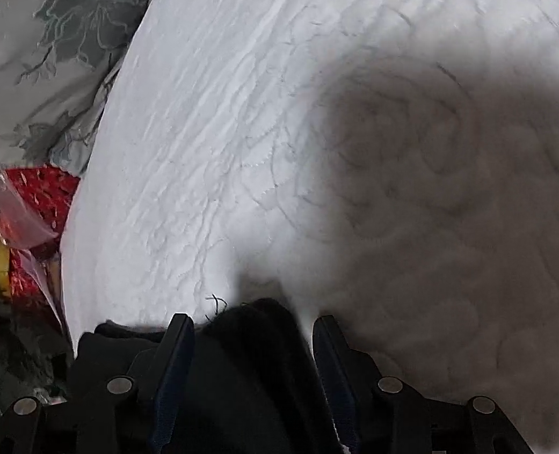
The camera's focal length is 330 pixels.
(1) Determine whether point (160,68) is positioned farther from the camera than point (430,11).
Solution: Yes
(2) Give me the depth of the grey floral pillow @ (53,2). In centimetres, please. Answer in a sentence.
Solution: The grey floral pillow @ (53,2) sits about 25.3 centimetres away.
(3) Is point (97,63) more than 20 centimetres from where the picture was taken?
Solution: Yes
